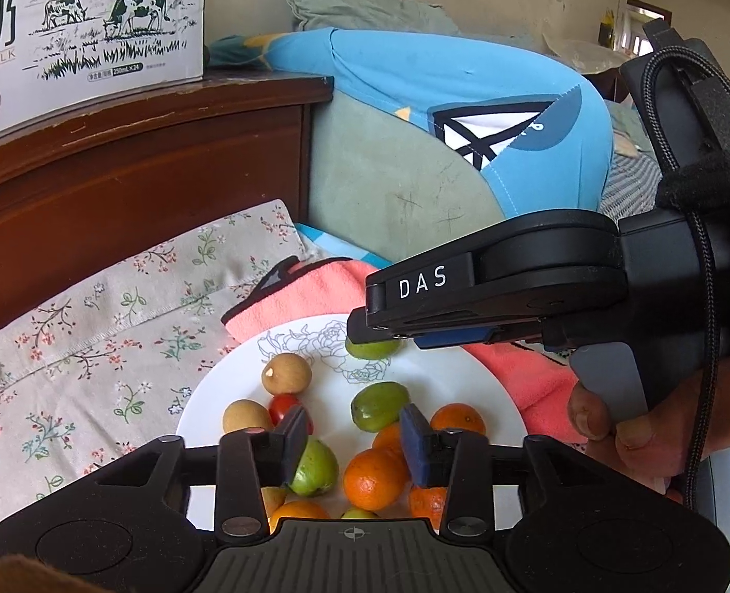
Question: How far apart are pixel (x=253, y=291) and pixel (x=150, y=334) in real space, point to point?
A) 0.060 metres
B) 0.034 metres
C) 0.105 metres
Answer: C)

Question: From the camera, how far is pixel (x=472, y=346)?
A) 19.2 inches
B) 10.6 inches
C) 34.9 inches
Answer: B)

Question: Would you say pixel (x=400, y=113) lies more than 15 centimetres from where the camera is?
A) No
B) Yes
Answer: B)

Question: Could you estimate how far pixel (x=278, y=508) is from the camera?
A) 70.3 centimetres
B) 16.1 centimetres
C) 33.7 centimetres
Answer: B)

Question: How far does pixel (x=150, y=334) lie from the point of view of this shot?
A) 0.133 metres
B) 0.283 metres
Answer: B)

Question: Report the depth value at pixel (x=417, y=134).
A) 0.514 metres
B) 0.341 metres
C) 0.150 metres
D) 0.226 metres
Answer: B)

